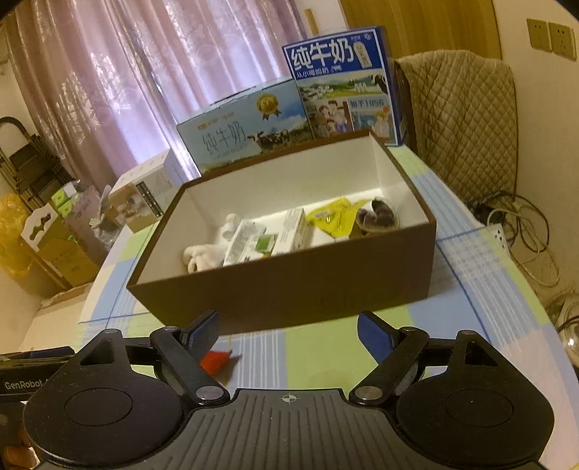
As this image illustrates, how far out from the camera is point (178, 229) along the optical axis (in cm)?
41.8

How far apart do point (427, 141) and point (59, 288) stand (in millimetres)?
1850

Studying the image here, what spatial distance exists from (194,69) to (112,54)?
1.806 feet

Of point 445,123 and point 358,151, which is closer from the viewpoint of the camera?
point 358,151

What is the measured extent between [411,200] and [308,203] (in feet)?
0.78

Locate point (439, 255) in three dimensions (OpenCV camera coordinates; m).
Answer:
(0.200, 0.007, 0.323)

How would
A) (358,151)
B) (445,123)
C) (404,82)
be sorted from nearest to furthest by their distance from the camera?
(358,151) < (404,82) < (445,123)

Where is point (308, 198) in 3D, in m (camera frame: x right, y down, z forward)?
(0.034, -0.092, 0.478)

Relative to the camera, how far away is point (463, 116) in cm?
57.0

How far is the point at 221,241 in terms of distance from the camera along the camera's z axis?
0.49m

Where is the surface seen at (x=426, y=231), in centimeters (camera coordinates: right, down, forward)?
(12.0, -1.6, 21.6)

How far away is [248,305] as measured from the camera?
290 millimetres

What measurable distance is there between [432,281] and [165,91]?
1.57 metres

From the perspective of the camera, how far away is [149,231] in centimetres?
62.8

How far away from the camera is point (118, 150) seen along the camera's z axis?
55.48 inches

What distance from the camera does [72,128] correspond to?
1.25 metres

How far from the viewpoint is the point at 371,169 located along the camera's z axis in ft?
1.43

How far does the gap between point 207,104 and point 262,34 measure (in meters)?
0.51

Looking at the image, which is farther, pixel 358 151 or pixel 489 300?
pixel 358 151

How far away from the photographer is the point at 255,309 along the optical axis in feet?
0.97

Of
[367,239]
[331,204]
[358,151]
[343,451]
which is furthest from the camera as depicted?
[331,204]

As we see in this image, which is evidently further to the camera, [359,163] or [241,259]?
[359,163]

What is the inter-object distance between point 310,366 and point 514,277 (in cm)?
27.6
